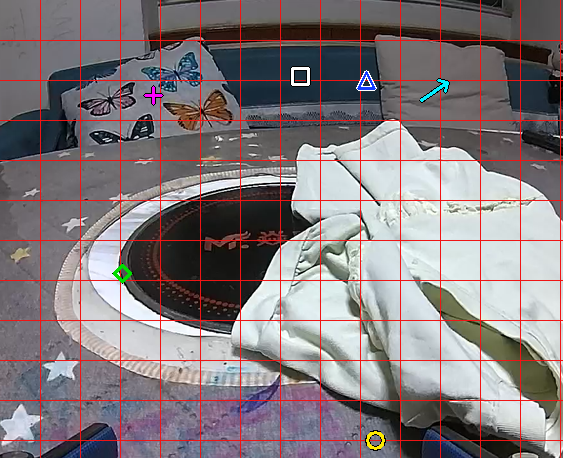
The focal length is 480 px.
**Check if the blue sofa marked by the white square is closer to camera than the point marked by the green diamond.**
nope

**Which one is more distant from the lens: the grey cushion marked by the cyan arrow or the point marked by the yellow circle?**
The farther one is the grey cushion marked by the cyan arrow.

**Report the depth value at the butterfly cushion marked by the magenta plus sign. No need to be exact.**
1.66 m or so.

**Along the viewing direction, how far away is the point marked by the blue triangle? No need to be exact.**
I'd estimate 1.97 m.

